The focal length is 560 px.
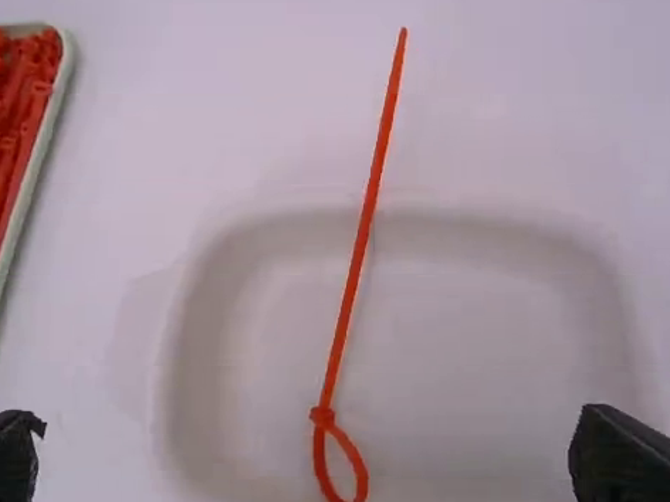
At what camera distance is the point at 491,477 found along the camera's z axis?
23.3 centimetres

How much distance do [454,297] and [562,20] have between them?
0.536 ft

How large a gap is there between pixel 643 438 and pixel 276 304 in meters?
0.206

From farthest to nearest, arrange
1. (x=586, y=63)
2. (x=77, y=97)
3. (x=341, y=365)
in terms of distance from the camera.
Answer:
(x=77, y=97), (x=586, y=63), (x=341, y=365)

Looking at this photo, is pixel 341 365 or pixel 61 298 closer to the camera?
pixel 341 365

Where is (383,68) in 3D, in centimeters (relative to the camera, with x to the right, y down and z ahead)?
(2.7, -10.2, 30.9)

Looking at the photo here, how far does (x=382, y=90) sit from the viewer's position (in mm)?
305

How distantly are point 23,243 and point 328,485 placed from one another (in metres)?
0.220

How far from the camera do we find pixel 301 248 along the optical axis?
0.889ft

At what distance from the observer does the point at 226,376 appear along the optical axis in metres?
0.262

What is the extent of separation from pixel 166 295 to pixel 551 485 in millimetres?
176

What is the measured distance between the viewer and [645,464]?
0.078 m

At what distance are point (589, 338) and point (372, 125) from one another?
14.8 centimetres

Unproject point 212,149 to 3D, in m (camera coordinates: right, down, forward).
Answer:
(-0.070, -0.058, 0.312)

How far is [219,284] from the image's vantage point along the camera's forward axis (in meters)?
0.259

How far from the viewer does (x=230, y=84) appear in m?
0.325

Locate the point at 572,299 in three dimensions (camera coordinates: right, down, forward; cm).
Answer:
(10.1, 2.1, 24.2)

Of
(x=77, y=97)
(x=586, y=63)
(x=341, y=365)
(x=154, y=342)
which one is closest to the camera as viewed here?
(x=154, y=342)

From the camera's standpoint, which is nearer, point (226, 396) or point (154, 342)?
point (154, 342)

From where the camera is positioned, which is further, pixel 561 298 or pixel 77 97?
pixel 77 97

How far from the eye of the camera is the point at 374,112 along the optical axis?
301mm

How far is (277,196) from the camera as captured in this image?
29.5 cm

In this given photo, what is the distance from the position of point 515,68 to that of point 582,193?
0.253 feet
